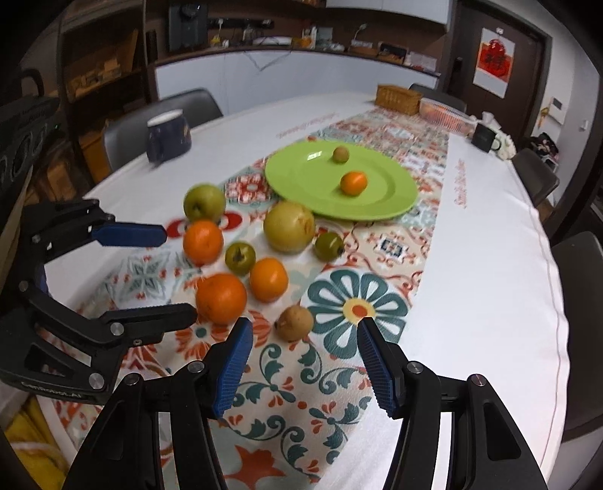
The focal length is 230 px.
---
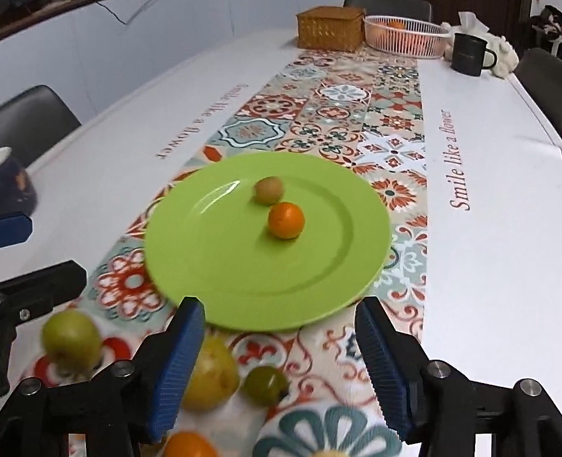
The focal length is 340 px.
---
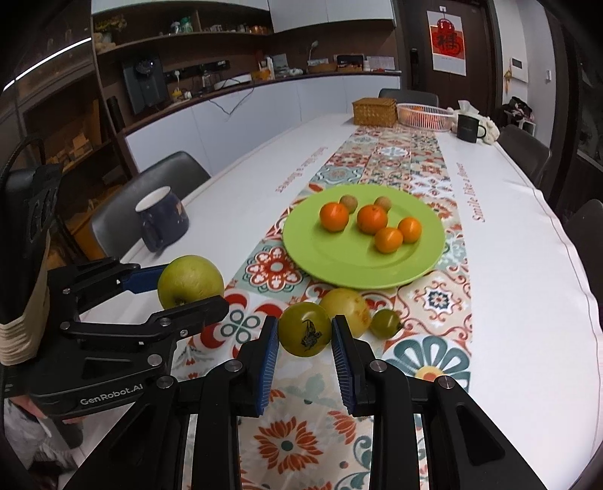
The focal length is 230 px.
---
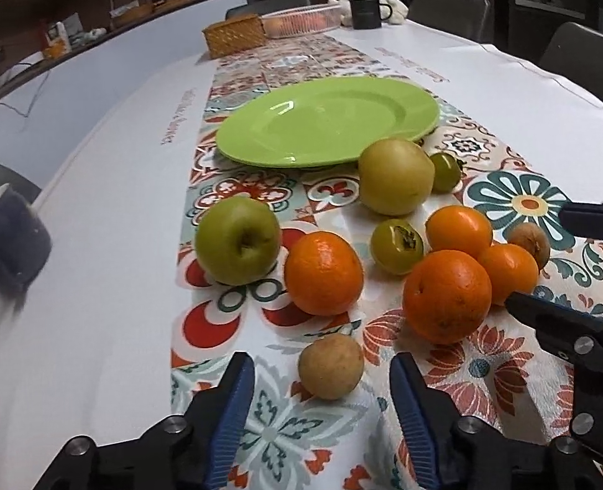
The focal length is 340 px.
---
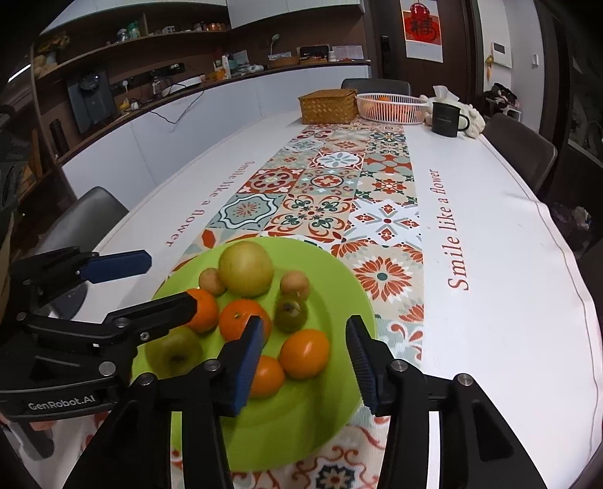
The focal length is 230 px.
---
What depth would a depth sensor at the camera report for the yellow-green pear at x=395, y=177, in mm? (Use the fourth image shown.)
186 millimeters
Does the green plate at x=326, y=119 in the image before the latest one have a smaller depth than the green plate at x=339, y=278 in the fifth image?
no
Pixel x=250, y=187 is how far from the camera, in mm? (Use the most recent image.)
382 millimeters
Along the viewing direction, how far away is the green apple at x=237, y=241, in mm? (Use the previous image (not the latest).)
171 millimeters
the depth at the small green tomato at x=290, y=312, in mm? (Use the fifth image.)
168 millimeters
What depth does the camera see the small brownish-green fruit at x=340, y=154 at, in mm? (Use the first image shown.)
337 millimeters
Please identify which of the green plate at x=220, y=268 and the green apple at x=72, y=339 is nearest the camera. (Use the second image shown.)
the green apple
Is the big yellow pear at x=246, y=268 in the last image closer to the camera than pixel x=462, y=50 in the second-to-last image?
yes
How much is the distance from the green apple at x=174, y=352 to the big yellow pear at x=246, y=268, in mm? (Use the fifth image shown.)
91 millimeters
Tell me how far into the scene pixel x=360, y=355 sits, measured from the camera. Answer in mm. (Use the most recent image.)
92 millimeters
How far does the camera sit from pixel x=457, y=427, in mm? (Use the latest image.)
46 millimeters
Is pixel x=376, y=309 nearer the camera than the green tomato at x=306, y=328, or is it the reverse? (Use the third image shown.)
the green tomato at x=306, y=328
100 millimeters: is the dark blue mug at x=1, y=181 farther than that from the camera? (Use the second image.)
yes
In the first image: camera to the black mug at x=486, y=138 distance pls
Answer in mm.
554 millimeters
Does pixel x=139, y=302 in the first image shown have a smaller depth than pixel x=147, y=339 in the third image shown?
no
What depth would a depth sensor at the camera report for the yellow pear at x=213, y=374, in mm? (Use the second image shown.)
173 millimeters
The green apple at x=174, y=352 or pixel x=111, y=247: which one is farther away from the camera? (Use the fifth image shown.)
pixel x=111, y=247
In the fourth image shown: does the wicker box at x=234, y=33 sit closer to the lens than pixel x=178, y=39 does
yes
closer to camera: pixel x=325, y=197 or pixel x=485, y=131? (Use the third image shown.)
pixel x=325, y=197
